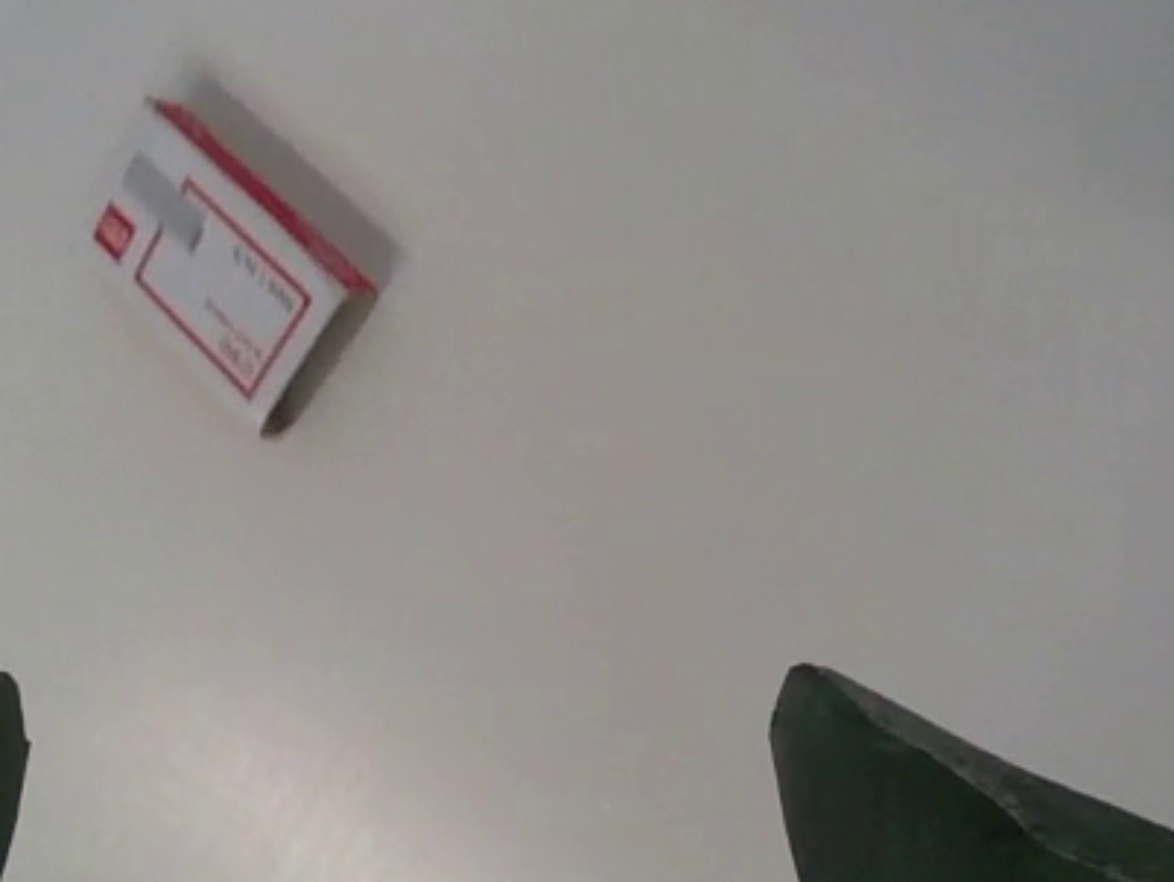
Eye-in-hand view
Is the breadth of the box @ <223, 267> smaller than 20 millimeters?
Nope.

